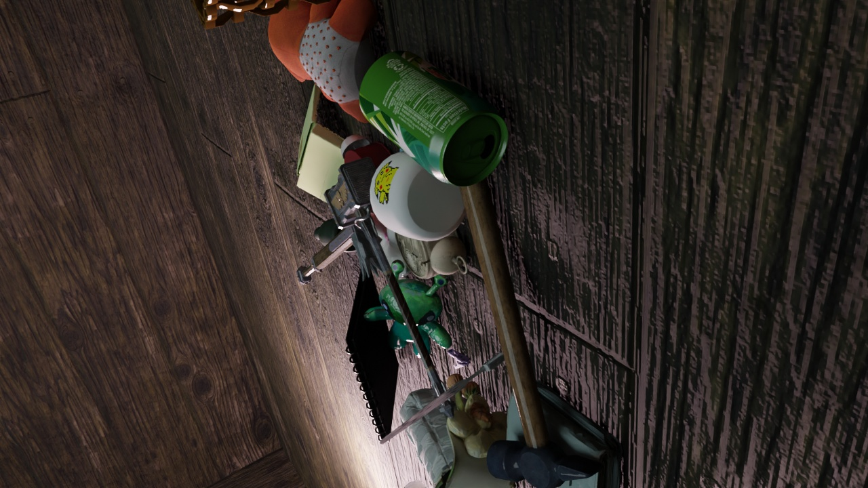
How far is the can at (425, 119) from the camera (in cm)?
59.3
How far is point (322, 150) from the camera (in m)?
0.93
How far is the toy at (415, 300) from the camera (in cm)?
85.9
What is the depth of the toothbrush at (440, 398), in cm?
69.5
